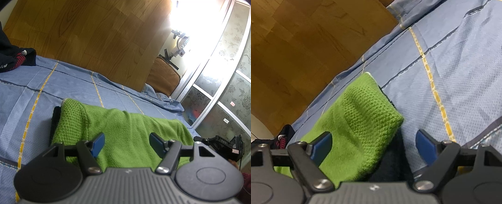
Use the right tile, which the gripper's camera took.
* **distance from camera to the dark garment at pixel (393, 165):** 13.7 cm
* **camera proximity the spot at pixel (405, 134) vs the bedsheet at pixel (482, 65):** The bedsheet at pixel (482, 65)
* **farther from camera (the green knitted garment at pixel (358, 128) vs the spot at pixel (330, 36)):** The spot at pixel (330, 36)
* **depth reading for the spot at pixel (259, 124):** 74.9 cm
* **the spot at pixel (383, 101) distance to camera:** 16.3 cm
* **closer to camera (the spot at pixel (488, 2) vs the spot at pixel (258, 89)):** The spot at pixel (488, 2)
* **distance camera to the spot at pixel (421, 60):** 23.3 cm
